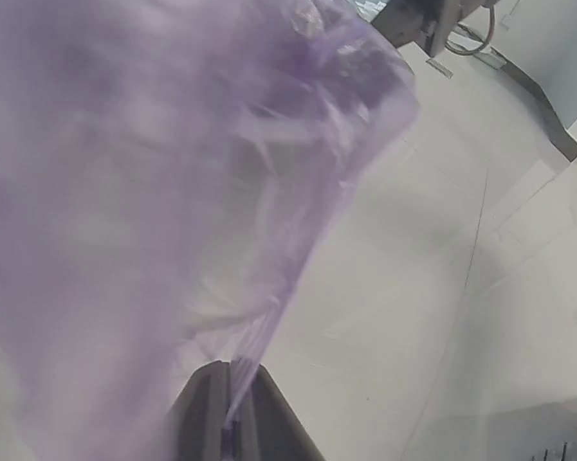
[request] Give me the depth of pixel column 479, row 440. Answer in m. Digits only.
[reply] 0.325
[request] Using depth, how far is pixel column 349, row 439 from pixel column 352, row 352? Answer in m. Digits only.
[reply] 0.084
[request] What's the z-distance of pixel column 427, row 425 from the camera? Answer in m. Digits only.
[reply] 0.314
